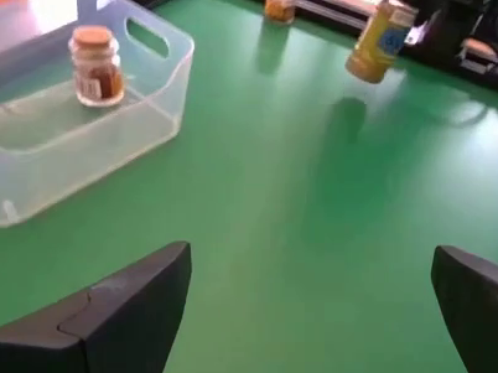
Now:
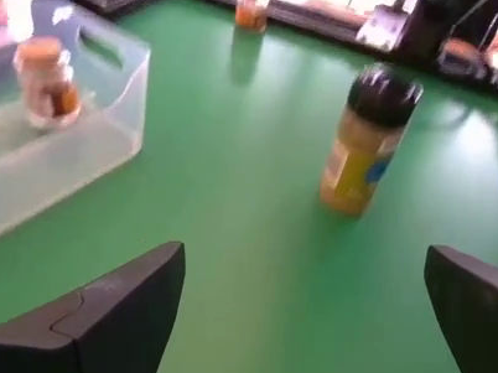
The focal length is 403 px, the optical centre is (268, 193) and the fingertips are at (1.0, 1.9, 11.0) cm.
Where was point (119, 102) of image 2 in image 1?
[163, 90]
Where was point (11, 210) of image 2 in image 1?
[65, 182]
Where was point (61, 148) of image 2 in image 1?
[109, 128]
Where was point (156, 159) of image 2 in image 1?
[192, 141]
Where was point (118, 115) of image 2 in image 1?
[161, 101]
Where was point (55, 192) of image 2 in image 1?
[104, 167]
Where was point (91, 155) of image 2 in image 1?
[134, 135]
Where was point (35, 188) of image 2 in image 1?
[89, 163]
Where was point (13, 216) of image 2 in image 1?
[67, 187]
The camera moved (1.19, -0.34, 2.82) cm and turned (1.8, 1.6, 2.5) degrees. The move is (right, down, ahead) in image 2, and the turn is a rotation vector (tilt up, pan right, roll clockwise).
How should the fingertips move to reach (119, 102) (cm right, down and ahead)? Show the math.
Match in image 1: (163, 90)
Lens distortion: small
With the camera's turn undone = (163, 90) rotated by (-1.8, -1.6, -2.5) degrees = (148, 108)
Parallax in x = 148 - 119 = 29 px
Pixels from centre = 148 - 268 = -120 px
Depth = (focal length · move right - pixels from centre · move ahead) / parallax = (403 · 1.19 - (-120) · 2.82) / 29 = (479.57 - (-338.4)) / 29 = 817.97 / 29 = 28.2 cm
Right of the camera = (x - centre x) · depth / focal length = (119 - 268) · 28.2 / 403 = -10.4 cm
Down from the camera = (y - centre y) · depth / focal length = (102 - 193) · 28.2 / 403 = -6.4 cm
Offset = (right, down, depth) - fingertips = (-10.4, -6.4, 28.2) - (1.0, 1.9, 11.0) = (-11.4, -8.3, 17.2) cm
Between the fingers? no
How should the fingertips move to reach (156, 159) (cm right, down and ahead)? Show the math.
Match in image 1: (192, 141)
Lens distortion: small
With the camera's turn undone = (192, 141) rotated by (-1.8, -1.6, -2.5) degrees = (179, 157)
Parallax in x = 179 - 156 = 23 px
Pixels from centre = 179 - 268 = -89 px
Depth = (focal length · move right - pixels from centre · move ahead) / parallax = (403 · 1.19 - (-89) · 2.82) / 23 = (479.57 - (-250.98)) / 23 = 730.55 / 23 = 31.8 cm
Right of the camera = (x - centre x) · depth / focal length = (156 - 268) · 31.8 / 403 = -8.8 cm
Down from the camera = (y - centre y) · depth / focal length = (159 - 193) · 31.8 / 403 = -2.7 cm
Offset = (right, down, depth) - fingertips = (-8.8, -2.7, 31.8) - (1.0, 1.9, 11.0) = (-9.8, -4.6, 20.8) cm
Between the fingers? no
